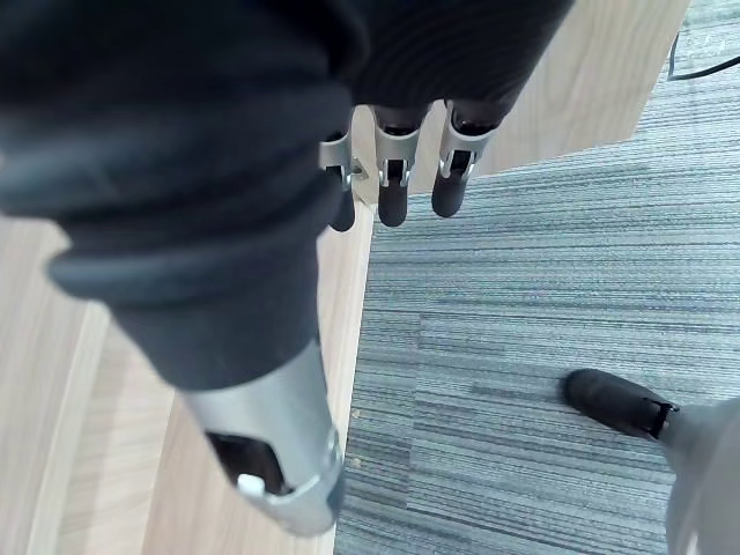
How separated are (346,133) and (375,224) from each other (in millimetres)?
599

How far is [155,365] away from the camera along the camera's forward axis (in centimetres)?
5.1

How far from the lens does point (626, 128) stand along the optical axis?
1.635 feet

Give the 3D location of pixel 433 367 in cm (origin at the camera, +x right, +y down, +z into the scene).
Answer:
(12.8, 13.2, 61.0)

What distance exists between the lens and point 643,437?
46.7 centimetres

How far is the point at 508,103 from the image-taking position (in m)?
0.108

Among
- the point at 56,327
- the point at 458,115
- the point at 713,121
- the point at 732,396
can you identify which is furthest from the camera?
the point at 713,121

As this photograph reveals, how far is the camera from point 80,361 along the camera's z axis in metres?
0.251

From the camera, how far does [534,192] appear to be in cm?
60.6

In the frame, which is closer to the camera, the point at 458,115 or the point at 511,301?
the point at 458,115

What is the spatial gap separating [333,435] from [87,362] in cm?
26.3

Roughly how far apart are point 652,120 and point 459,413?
1.837 feet

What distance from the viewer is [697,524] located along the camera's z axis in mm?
290

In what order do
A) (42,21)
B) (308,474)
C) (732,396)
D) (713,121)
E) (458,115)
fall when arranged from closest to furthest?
1. (42,21)
2. (308,474)
3. (458,115)
4. (732,396)
5. (713,121)

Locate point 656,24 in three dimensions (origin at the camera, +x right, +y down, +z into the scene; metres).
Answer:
(0.302, -0.270, 0.348)

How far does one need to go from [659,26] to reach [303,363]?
0.513 m

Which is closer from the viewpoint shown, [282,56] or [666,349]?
[282,56]

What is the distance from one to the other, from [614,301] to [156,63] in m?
0.632

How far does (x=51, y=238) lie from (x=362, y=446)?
0.534 meters

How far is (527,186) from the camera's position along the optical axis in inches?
24.11

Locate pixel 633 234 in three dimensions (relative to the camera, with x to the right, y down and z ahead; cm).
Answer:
(41.5, -8.6, 53.1)

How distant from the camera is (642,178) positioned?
0.542m

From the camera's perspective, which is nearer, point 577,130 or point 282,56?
point 282,56
